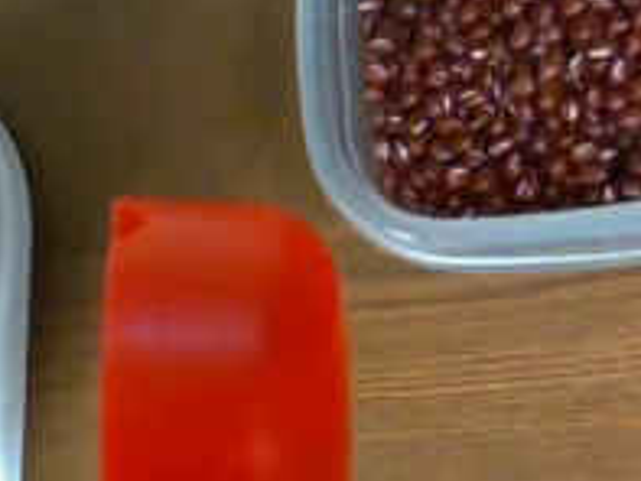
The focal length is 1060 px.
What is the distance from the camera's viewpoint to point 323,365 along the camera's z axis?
0.324 feet

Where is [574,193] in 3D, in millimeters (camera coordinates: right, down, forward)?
(61, -11, 282)

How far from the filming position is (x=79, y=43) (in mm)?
404

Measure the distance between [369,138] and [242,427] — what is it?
201 millimetres

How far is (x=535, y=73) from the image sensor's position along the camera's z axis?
287 millimetres

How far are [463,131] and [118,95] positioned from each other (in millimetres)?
153

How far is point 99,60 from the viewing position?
1.307 feet

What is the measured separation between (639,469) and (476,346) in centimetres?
5.5

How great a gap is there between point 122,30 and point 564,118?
0.183 meters

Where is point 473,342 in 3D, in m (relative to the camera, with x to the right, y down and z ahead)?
(0.043, 0.031, 0.325)

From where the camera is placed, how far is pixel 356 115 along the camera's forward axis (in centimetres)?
28.6

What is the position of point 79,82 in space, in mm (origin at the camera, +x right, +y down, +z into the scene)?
(-92, -60, 399)

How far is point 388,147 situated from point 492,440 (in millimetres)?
92

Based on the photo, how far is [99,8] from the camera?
40.5cm

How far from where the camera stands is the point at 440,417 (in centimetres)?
32.2

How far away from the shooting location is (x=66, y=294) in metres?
0.376

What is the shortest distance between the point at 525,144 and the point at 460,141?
0.016 metres

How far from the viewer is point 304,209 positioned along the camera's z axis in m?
0.353
